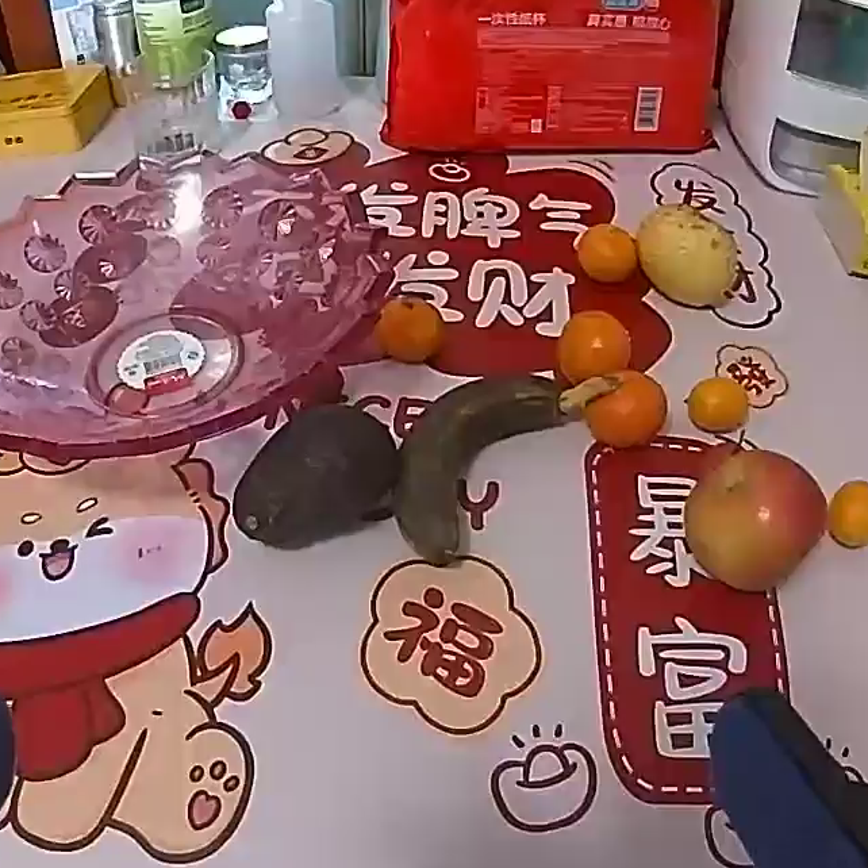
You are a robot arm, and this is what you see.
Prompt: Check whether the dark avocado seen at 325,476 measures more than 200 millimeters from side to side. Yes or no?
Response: No.

